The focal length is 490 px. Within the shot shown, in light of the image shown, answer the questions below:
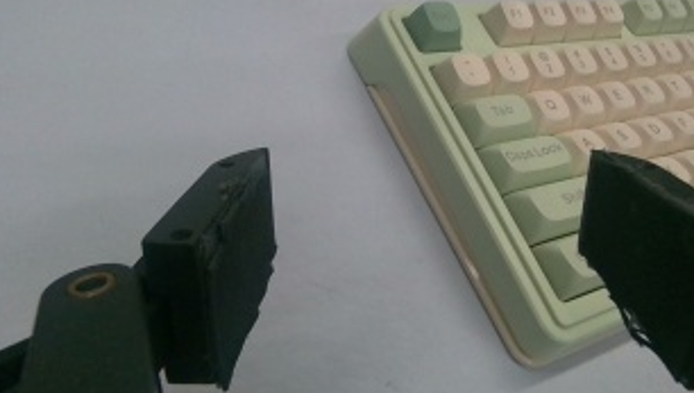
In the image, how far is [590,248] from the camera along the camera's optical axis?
0.313ft

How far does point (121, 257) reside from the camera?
0.483 feet

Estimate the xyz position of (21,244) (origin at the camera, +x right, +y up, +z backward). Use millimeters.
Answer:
(-91, -13, -144)

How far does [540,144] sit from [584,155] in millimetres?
17

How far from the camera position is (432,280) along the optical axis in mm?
163

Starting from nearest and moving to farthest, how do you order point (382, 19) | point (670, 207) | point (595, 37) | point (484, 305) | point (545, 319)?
point (670, 207), point (545, 319), point (484, 305), point (382, 19), point (595, 37)

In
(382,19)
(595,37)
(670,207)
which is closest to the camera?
(670,207)

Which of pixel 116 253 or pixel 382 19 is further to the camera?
pixel 382 19

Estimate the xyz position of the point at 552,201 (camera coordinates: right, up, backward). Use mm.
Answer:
(65, -1, -153)

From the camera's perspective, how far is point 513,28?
19.5 cm

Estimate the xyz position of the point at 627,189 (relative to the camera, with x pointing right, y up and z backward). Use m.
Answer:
(0.050, 0.001, -0.084)

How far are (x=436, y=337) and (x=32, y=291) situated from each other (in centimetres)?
11.3

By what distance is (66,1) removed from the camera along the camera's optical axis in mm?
205

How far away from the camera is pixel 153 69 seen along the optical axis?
7.60 inches

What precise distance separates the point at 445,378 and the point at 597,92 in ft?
0.427

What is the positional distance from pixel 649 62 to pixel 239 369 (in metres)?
0.207

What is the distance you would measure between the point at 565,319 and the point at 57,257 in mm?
145

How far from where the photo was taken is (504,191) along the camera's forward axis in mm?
159

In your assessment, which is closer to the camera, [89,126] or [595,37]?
[89,126]

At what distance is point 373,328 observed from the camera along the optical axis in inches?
5.87

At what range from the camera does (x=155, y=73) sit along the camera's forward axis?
0.192 metres

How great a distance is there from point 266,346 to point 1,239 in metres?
0.080

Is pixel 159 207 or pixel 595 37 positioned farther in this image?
pixel 595 37
